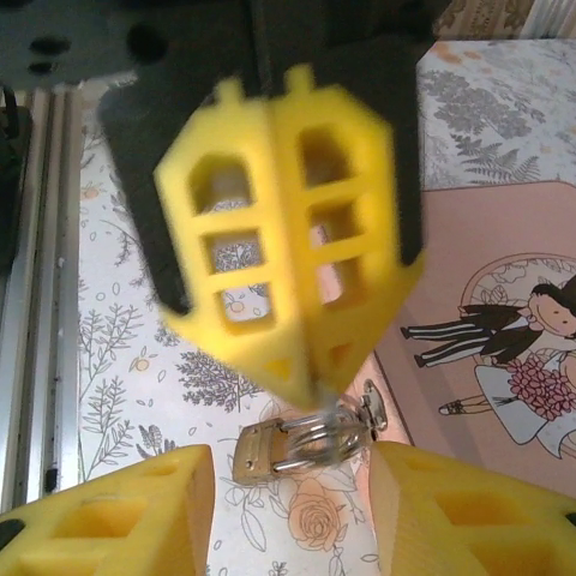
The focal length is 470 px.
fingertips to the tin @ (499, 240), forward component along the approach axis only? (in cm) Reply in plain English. In the gripper's forward direction, the gap from the tips to the tin @ (499, 240) measures 16.9 cm.
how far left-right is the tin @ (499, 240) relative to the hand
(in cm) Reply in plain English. The left/right displacement of the tin @ (499, 240) relative to the tool tip is 11.5 cm right.
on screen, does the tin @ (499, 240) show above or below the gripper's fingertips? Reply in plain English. In the image, the tin @ (499, 240) is above the gripper's fingertips.
